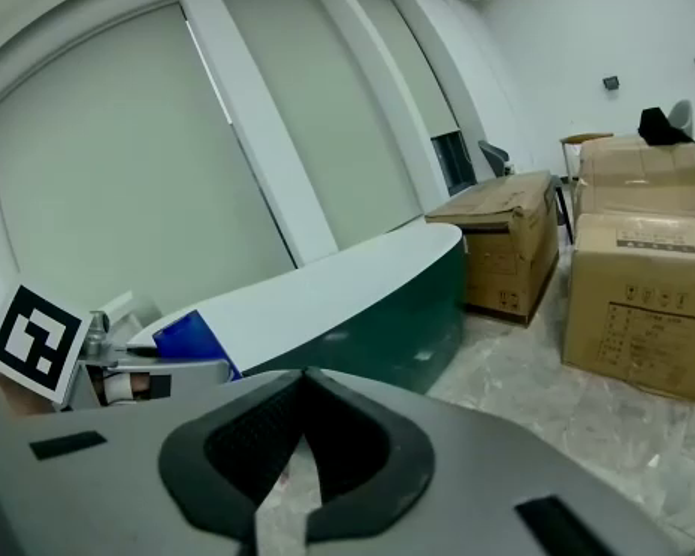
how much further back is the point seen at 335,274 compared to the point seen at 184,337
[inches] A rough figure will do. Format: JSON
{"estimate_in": 32}
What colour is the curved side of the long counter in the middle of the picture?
The curved side of the counter is dark green.
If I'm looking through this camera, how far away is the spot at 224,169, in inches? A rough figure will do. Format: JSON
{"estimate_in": 37}
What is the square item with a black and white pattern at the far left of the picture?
A printed fiducial marker
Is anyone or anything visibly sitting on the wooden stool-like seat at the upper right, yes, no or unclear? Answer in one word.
Unclear
